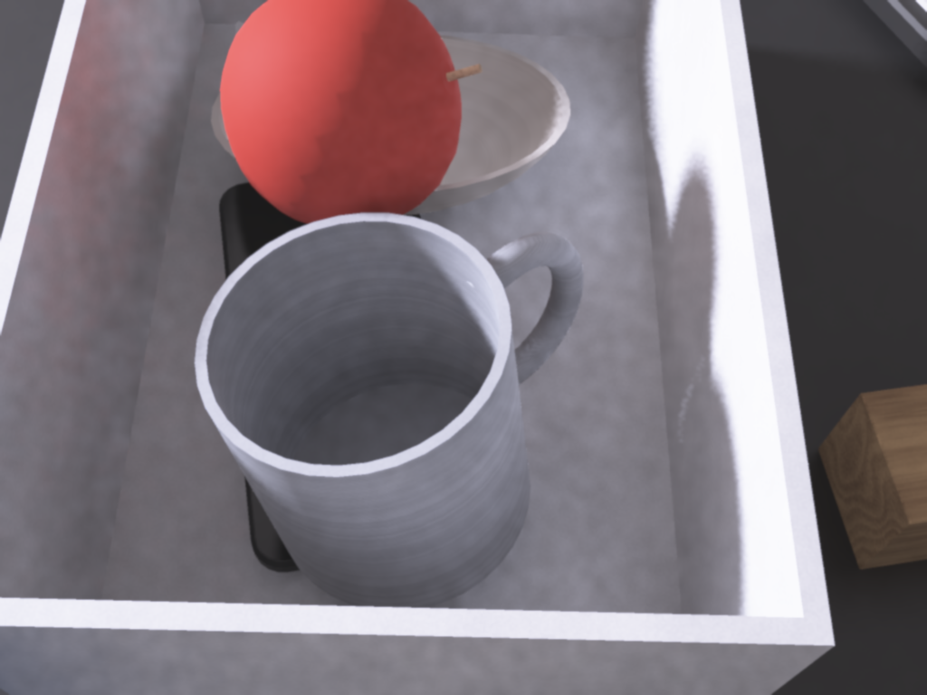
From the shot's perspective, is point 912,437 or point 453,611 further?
point 912,437

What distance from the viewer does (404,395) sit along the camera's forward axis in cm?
37.6

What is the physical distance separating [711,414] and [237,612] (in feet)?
0.51

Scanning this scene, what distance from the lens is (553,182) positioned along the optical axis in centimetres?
44.2

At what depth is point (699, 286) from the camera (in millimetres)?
347

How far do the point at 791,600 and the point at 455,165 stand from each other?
0.23m

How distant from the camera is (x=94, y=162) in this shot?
335 mm

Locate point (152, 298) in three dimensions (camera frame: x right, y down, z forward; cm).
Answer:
(-11.5, -1.8, 40.6)

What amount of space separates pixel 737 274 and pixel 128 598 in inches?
8.51

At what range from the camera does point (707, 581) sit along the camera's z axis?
1.067ft

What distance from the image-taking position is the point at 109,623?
234 mm

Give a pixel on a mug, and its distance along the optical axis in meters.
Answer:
(377,384), 0.377 meters

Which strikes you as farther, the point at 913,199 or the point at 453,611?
the point at 913,199

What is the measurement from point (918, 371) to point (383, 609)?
257 millimetres

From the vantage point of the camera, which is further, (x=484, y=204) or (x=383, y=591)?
(x=484, y=204)

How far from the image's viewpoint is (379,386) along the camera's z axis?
37.8 centimetres

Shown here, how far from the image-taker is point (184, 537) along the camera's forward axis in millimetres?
365

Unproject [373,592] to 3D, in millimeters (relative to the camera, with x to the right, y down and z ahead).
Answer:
(-27, 72, 325)
